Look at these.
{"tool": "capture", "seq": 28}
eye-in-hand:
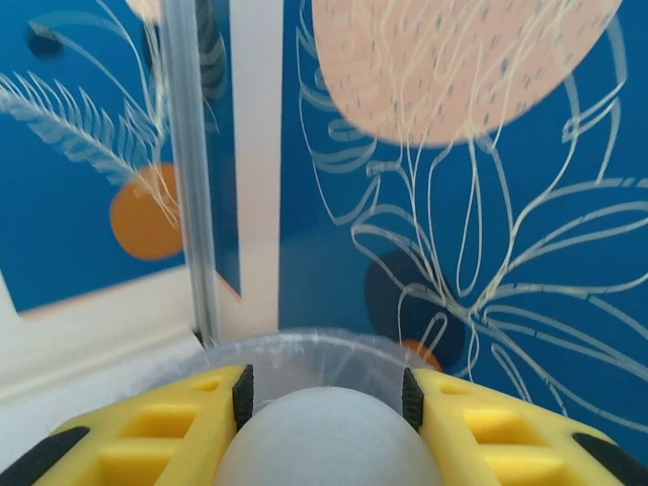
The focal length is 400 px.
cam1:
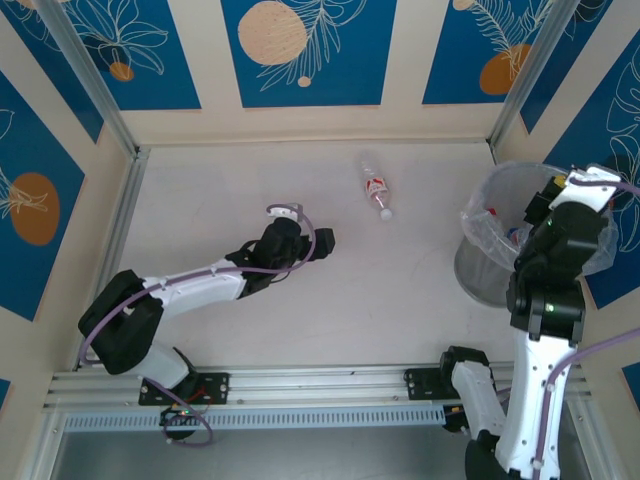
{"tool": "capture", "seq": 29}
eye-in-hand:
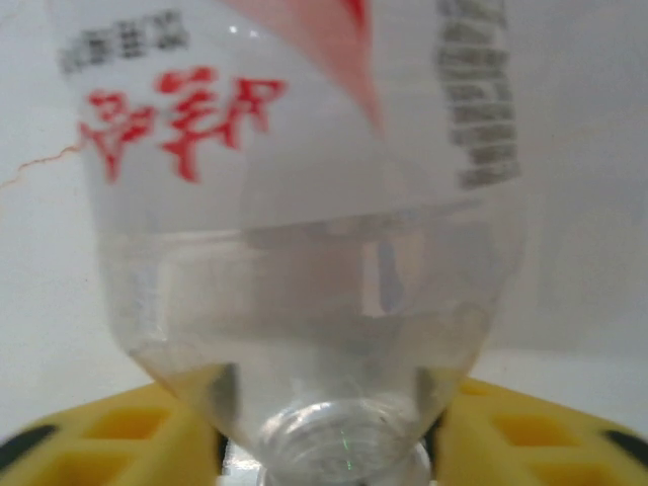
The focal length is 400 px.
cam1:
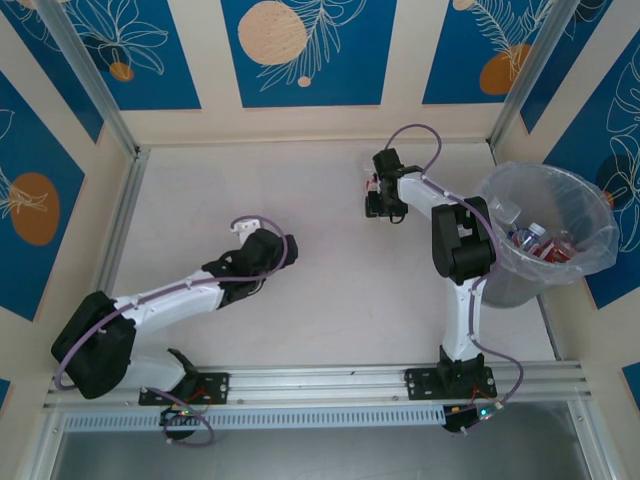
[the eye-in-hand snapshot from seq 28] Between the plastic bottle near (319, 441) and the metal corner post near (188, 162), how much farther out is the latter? 54.7 cm
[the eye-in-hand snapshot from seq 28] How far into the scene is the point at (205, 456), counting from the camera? 6.1 cm
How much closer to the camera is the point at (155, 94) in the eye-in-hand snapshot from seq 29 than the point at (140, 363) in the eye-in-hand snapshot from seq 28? 56.9 cm
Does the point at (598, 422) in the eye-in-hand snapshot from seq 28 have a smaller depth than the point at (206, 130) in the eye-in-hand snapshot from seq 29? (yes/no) no
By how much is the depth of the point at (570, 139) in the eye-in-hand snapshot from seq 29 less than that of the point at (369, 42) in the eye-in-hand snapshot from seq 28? 19.8 cm
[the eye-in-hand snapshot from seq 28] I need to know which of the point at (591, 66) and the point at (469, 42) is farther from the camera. the point at (469, 42)
